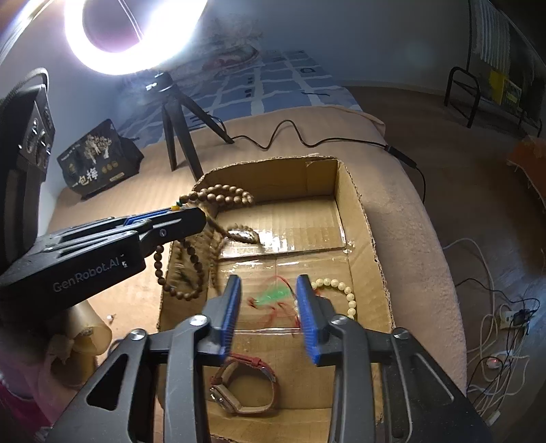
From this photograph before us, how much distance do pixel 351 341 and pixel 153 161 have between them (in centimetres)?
50.2

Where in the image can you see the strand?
[218, 194]

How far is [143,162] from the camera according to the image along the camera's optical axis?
0.43 m

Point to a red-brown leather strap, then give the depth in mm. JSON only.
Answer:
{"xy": [246, 385], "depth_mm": 154}

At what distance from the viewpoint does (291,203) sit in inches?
10.28

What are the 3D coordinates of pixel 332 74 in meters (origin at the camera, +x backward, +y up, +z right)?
(-1.201, 1.124, 0.473)

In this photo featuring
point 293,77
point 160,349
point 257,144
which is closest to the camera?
point 160,349

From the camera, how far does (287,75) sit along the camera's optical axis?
0.65 m

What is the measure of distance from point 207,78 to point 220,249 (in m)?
0.97

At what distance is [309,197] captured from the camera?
261 mm

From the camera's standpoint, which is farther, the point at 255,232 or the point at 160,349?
the point at 255,232

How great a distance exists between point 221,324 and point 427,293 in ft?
0.72

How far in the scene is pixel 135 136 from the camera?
592 millimetres

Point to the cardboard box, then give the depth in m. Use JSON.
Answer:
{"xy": [355, 211], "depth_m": 0.187}

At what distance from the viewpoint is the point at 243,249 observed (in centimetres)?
23.6

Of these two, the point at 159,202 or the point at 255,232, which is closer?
the point at 255,232

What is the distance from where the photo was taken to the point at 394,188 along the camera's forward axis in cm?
26.1

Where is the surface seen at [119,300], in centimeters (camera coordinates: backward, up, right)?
(-23.4, -10.7, -21.6)

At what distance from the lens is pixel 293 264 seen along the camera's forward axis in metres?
0.22

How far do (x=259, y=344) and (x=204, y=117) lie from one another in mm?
346
